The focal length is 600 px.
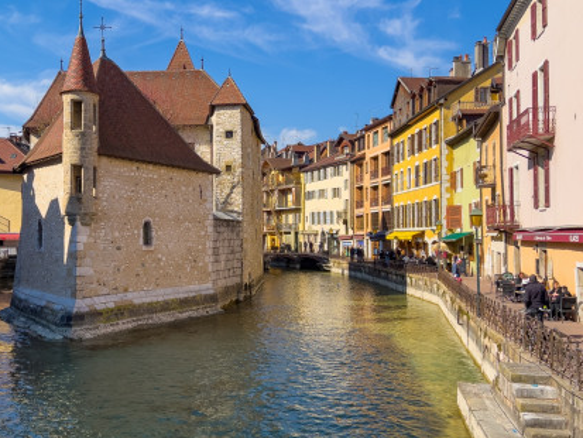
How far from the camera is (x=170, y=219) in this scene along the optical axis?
81.0ft

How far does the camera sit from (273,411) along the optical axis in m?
12.8

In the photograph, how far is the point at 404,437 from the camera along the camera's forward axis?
37.1 ft

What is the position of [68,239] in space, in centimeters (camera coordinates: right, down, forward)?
(-788, 72, 2064)

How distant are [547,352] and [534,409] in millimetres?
1695

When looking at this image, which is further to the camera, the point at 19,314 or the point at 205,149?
the point at 205,149

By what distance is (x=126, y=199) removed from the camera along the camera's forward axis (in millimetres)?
22260

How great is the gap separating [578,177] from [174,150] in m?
15.4

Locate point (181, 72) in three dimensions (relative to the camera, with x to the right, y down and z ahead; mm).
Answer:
(-7093, -9400, 38218)

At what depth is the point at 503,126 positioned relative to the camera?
25989mm

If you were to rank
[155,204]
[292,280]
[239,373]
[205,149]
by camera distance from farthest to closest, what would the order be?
[292,280]
[205,149]
[155,204]
[239,373]

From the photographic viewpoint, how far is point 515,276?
23.2 meters

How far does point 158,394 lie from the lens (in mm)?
13755

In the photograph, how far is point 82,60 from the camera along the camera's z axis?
67.9 ft

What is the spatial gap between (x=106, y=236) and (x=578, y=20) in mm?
15959

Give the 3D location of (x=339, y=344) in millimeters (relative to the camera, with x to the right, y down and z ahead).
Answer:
(1568, 4157, 20286)

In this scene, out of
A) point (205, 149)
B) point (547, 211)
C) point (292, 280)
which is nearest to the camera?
point (547, 211)

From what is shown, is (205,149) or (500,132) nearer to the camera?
(500,132)

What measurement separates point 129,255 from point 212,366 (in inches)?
292

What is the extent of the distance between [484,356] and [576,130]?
6332 millimetres

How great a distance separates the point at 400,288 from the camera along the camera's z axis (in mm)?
36837

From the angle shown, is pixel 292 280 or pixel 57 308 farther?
pixel 292 280

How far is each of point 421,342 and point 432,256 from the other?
20.7 m
